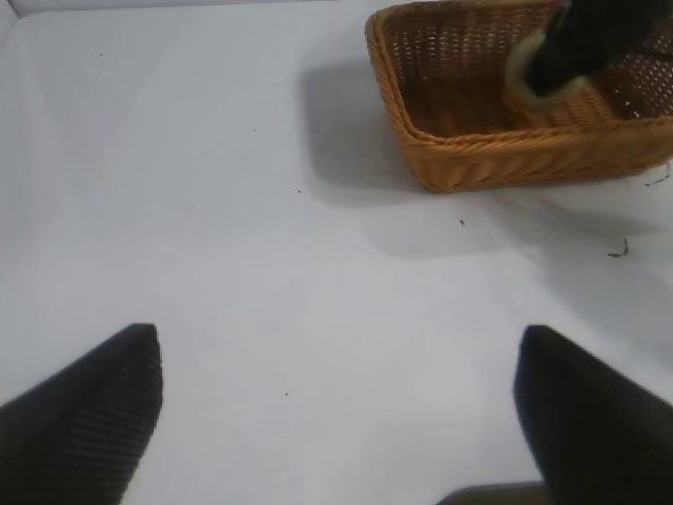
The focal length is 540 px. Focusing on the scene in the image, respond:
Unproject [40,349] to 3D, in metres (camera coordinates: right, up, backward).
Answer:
(-0.200, -0.074, -0.362)

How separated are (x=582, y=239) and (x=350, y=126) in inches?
8.41

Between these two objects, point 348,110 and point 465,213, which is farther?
point 348,110

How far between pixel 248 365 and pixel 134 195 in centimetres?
18.2

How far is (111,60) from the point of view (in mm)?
545

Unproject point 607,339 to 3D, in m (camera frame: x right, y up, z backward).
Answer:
(0.174, -0.066, -0.361)

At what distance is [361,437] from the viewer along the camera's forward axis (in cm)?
32.3

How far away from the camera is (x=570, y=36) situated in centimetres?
37.3

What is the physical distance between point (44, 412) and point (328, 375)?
0.892 ft

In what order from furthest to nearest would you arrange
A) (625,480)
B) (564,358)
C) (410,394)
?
(410,394)
(564,358)
(625,480)

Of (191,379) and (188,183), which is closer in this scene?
(191,379)

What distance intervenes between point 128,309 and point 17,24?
1.303 feet

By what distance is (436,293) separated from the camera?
1.256 ft

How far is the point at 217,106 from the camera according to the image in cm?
50.4

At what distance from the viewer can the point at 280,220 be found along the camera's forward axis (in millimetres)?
422

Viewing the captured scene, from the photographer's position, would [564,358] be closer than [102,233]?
Yes

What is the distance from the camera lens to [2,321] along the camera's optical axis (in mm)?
376

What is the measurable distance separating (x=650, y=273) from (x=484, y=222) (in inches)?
4.75

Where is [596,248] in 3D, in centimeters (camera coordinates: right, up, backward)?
(18.8, -0.8, -40.5)

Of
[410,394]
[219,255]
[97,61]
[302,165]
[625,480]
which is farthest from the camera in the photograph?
[97,61]

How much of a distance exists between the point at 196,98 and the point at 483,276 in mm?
311

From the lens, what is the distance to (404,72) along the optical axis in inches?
19.81

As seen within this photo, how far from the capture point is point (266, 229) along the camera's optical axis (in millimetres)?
417
